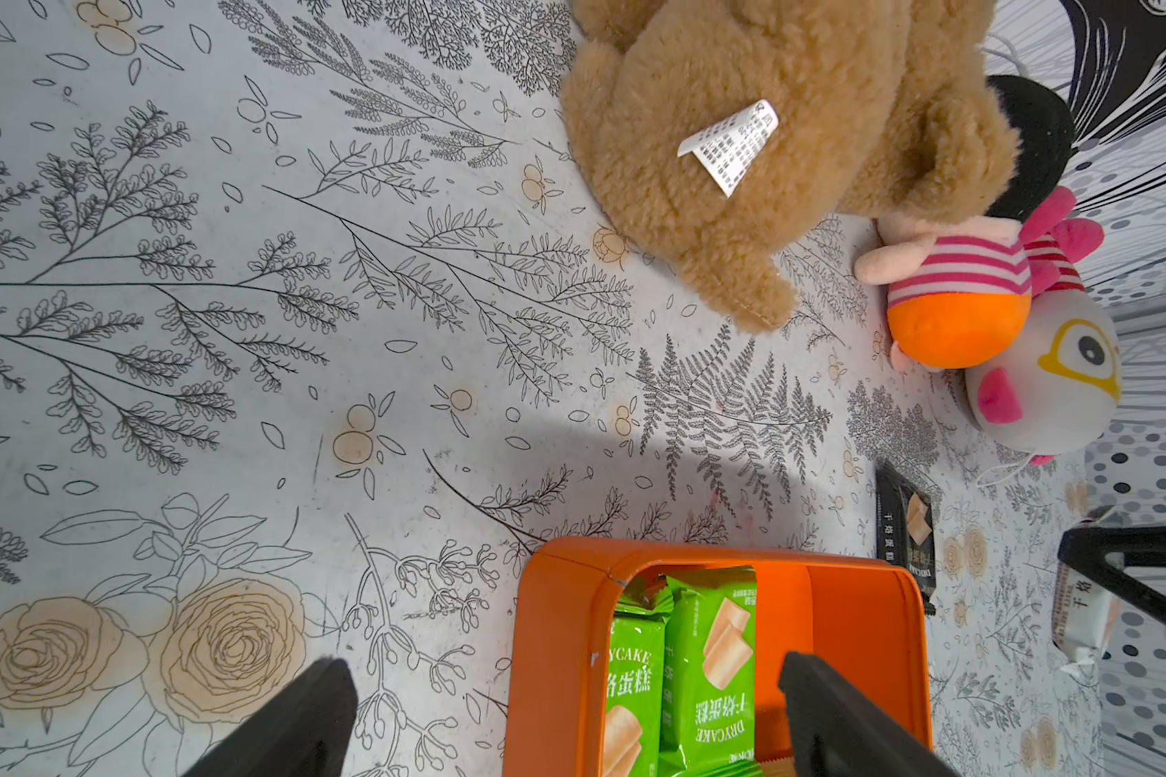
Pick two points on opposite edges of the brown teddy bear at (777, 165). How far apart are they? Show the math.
Real size ≈ 19.3 cm
Opposite edges: (580, 165), (1012, 165)
Size in pixels = 1012 - 580 = 432 px
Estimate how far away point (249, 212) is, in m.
0.16
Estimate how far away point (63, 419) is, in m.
0.13
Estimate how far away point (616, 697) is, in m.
0.16
